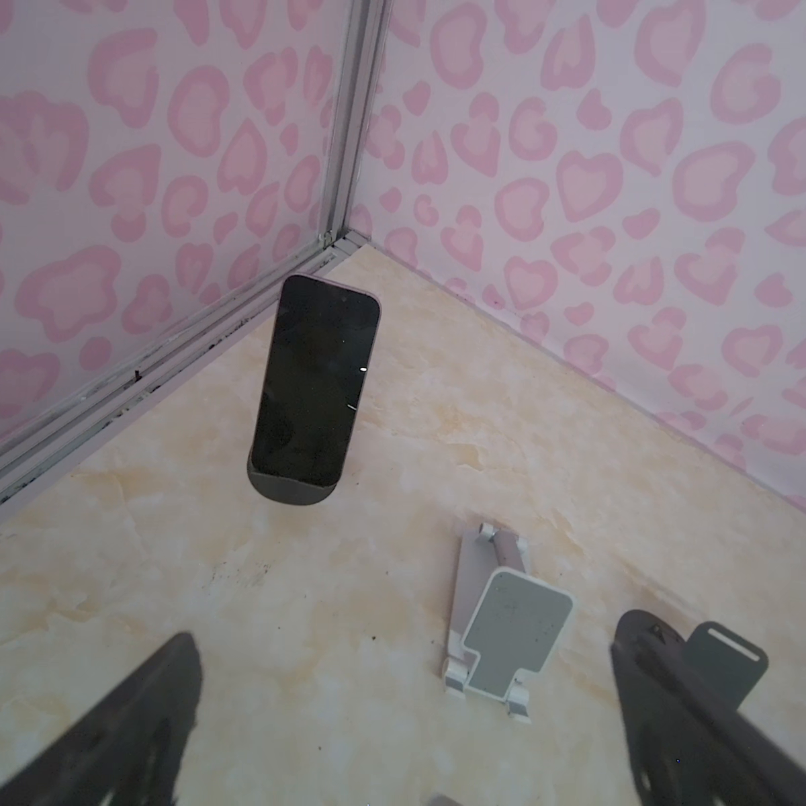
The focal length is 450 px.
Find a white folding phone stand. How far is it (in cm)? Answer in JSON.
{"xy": [512, 611], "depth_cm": 31.7}
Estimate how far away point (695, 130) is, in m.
0.45
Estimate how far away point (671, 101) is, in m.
0.45
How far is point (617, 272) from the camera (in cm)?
55.4
